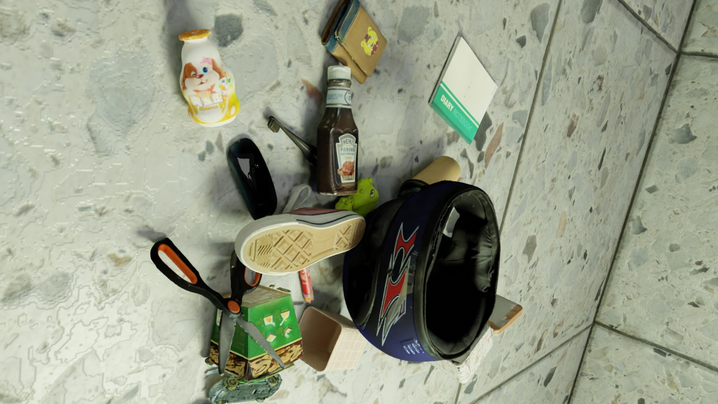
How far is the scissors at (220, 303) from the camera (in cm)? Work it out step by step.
Edge pixels: (153, 245), (284, 367)
Physical size parallel to the image plane ≈ 23.5 cm
Size in the image = √((284 − 153)² + (367 − 245)²) = 179 px
Focal length ≈ 510 px
Depth = focal length × physical size ÷ size in the image = 510 × 23.5 ÷ 179 = 67.0 cm
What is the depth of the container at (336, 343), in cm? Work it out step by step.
Edge pixels: (302, 339), (366, 340)
Physical size parallel to the image plane ≈ 11.6 cm
Size in the image = √((366 − 302)² + (340 − 339)²) = 64 px
Depth = focal length × physical size ÷ size in the image = 510 × 11.6 ÷ 64 = 92.4 cm
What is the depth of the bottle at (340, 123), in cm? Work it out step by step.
Edge pixels: (337, 65), (336, 196)
Physical size parallel to the image plane ≈ 20.2 cm
Size in the image = √((337 − 336)² + (196 − 65)²) = 131 px
Depth = focal length × physical size ÷ size in the image = 510 × 20.2 ÷ 131 = 78.6 cm
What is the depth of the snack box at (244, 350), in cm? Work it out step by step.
Edge pixels: (210, 338), (302, 338)
Physical size parallel to the image plane ≈ 13.6 cm
Size in the image = 302 − 210 = 92 px
Depth = focal length × physical size ÷ size in the image = 510 × 13.6 ÷ 92 = 75.4 cm
